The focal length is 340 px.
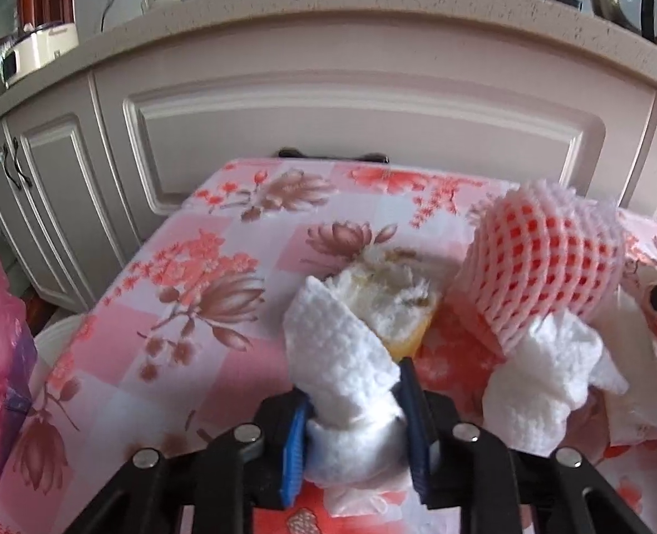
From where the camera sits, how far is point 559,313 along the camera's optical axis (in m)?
0.111

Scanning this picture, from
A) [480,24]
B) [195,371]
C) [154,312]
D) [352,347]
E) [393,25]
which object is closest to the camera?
[352,347]

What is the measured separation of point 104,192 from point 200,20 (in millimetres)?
372

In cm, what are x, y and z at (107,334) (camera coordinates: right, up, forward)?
(-14.5, -4.1, 18.6)

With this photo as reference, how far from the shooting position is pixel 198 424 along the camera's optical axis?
142 millimetres

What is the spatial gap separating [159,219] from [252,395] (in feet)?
1.505

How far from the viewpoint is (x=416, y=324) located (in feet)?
0.485

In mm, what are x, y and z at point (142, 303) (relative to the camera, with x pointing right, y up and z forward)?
(-126, -23, 207)

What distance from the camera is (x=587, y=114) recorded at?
0.260 m

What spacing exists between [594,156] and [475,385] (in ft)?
1.056

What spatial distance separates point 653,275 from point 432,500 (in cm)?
29.9

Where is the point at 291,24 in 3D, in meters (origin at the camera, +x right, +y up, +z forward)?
(-0.043, 0.248, 0.286)

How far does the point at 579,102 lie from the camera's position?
0.836 feet

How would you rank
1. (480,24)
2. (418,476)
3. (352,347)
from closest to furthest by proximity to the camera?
(418,476) → (352,347) → (480,24)

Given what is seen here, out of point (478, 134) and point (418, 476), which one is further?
point (478, 134)

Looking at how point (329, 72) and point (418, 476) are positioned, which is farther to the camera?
point (329, 72)

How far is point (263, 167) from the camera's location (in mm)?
351

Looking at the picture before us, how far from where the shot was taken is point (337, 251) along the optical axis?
23.6 centimetres

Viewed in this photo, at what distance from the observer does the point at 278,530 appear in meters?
0.105

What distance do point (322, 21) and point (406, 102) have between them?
4.80 inches

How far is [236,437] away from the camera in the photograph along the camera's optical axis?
0.077 metres

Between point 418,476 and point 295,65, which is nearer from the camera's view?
point 418,476

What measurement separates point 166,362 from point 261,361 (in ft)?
0.184
